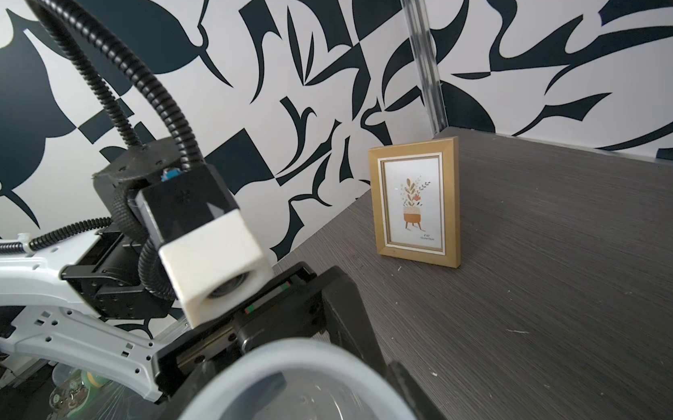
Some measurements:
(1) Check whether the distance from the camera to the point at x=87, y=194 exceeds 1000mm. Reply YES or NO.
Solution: NO.
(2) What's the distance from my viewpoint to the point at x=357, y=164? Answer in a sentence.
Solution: The camera is 768mm from the point at x=357, y=164.
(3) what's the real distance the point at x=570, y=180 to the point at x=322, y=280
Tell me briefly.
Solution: Estimated: 542mm.
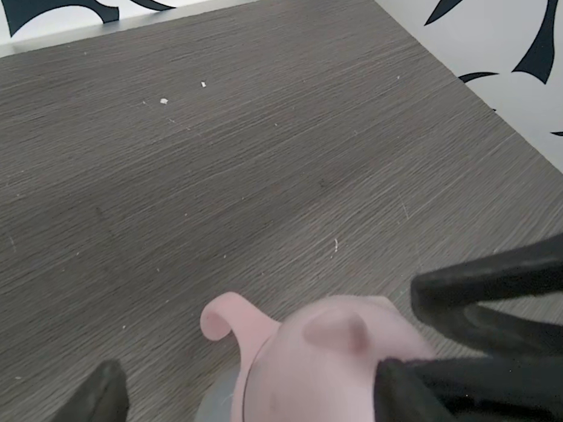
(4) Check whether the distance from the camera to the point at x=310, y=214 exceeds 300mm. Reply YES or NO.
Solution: YES.
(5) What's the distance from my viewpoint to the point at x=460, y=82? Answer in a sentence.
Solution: The camera is 583mm from the point at x=460, y=82.
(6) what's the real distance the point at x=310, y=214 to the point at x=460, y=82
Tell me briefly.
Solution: Estimated: 346mm.
